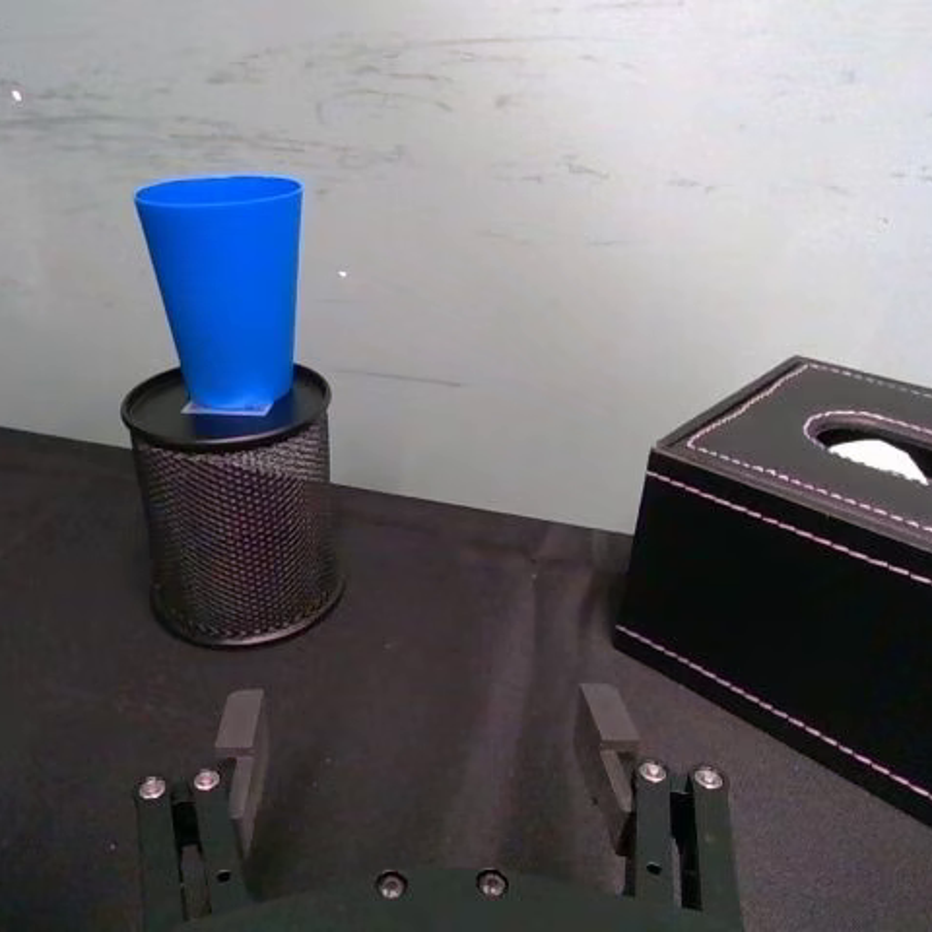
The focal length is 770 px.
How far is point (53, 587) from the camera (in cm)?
36.1
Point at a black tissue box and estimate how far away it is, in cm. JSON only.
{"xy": [808, 583], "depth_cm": 24.5}
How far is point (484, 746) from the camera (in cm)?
27.4
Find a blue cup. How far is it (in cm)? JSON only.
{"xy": [222, 233], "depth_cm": 26.6}
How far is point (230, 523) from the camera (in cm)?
29.3
